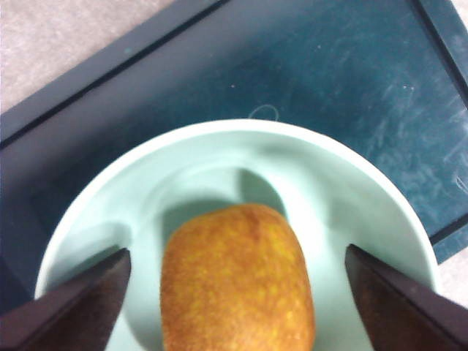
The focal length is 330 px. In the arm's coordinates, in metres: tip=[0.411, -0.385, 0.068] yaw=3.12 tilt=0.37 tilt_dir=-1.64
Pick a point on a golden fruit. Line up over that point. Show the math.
Golden fruit: at (238, 281)
Going straight down, the gripper lands at: (242, 255)
Gap right in the image ~ -0.002 m
Gap up in the image ~ -0.005 m
Image right, in the arm's axes = (cos(yaw), sin(yaw)) = (cos(3.12), sin(3.12)) = (-1.000, 0.022)
Image up, in the arm's axes = (-sin(yaw), cos(yaw)) = (-0.022, -1.000)
Move = gap right * image right + gap up * image up = -0.002 * (-1.000, 0.022) + (-0.005) * (-0.022, -1.000) = (0.002, 0.005) m
New position = tip + move = (0.411, -0.385) + (0.002, 0.005) = (0.413, -0.380) m
Length of the move = sqrt(0.002**2 + 0.005**2) = 0.005 m
Already lined up (within 0.02 m)? 0.005 < 0.02, so yes
